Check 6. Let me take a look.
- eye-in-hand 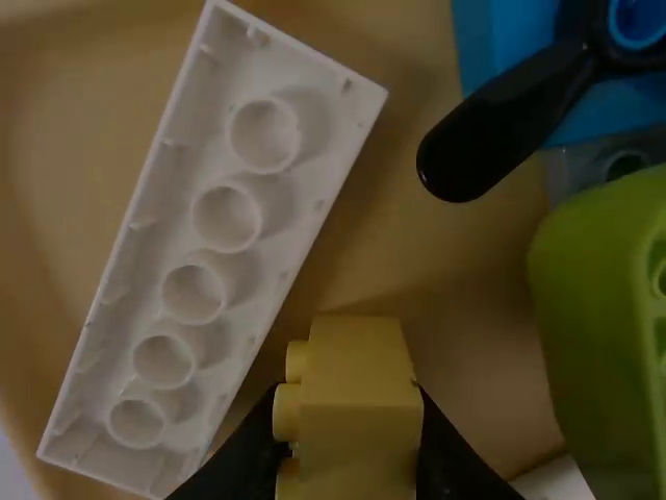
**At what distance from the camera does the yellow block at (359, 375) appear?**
About 7.1 centimeters

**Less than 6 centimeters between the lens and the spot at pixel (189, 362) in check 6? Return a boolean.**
False

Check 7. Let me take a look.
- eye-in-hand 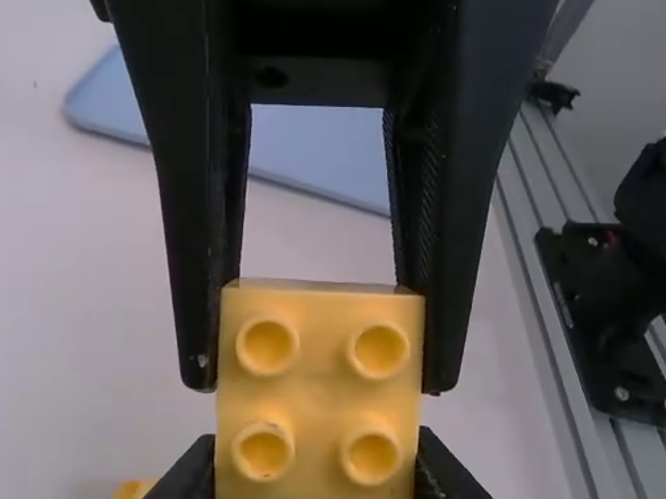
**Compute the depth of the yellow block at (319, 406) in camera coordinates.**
About 7.6 centimeters

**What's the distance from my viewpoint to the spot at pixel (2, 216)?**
About 37.8 centimeters

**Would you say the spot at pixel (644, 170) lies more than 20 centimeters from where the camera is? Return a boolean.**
True

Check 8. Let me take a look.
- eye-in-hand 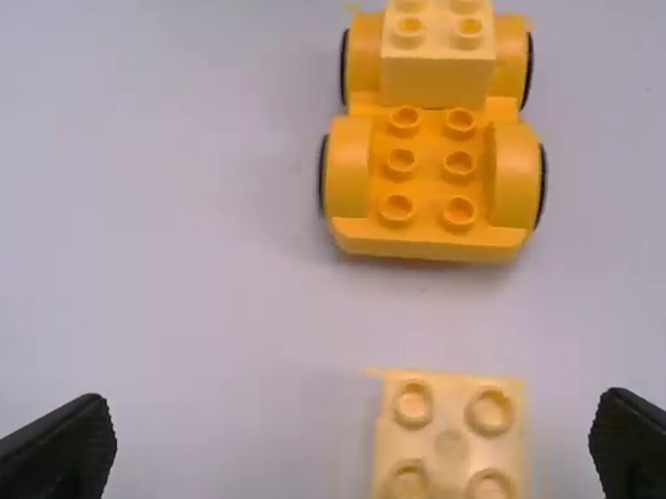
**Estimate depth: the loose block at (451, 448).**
About 10.5 centimeters

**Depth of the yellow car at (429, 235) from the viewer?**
About 13.0 centimeters

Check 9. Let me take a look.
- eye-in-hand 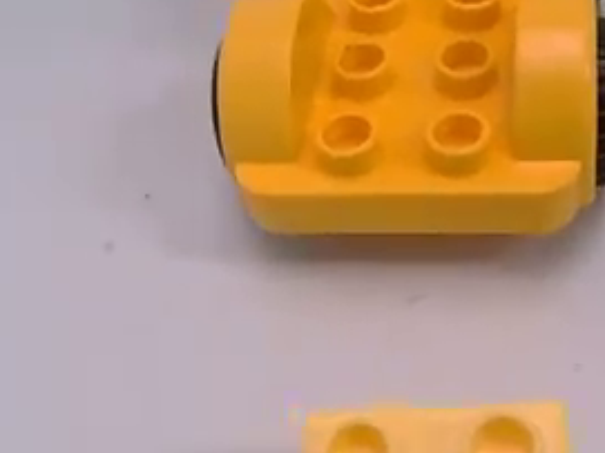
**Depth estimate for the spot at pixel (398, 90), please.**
About 13.7 centimeters

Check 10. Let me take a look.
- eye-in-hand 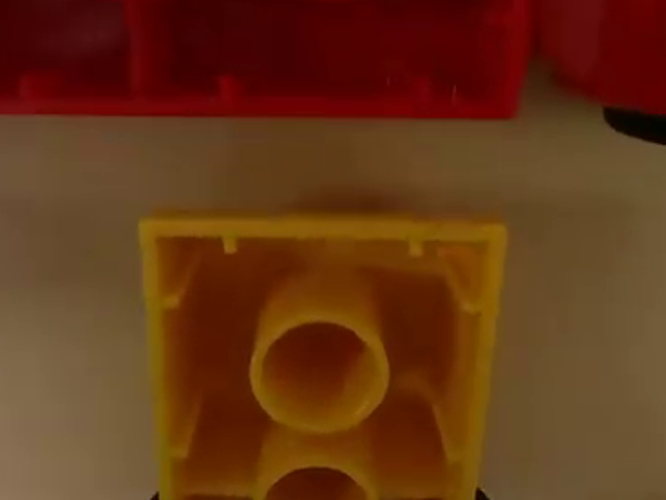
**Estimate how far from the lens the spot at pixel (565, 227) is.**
About 9.1 centimeters

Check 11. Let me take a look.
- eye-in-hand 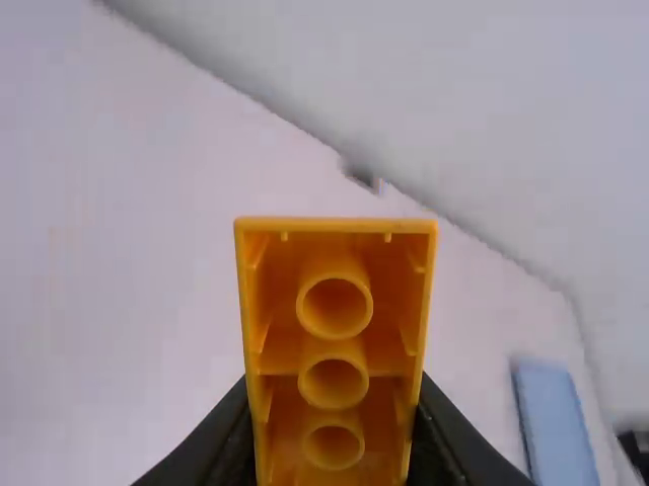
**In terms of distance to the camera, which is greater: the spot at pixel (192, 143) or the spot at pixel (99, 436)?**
The spot at pixel (192, 143)

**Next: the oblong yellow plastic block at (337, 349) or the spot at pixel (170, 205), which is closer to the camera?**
The oblong yellow plastic block at (337, 349)

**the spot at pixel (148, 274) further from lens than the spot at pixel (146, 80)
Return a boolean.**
False

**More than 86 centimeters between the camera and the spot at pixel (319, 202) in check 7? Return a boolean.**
False

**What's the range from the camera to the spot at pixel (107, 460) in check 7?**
About 27.9 centimeters

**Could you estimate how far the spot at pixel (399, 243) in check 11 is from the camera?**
About 7.4 centimeters

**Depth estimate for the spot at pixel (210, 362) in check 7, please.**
About 7.5 centimeters

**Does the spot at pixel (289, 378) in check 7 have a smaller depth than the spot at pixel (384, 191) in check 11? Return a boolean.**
True

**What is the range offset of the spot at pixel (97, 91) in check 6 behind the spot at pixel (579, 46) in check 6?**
About 2.1 centimeters

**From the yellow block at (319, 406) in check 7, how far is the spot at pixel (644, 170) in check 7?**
About 37.0 centimeters

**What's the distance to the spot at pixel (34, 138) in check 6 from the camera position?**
About 8.4 centimeters

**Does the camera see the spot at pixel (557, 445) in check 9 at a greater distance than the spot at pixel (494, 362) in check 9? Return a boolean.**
False

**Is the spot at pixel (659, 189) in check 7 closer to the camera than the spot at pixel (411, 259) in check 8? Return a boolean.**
False

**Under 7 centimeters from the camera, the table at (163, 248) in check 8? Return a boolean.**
False

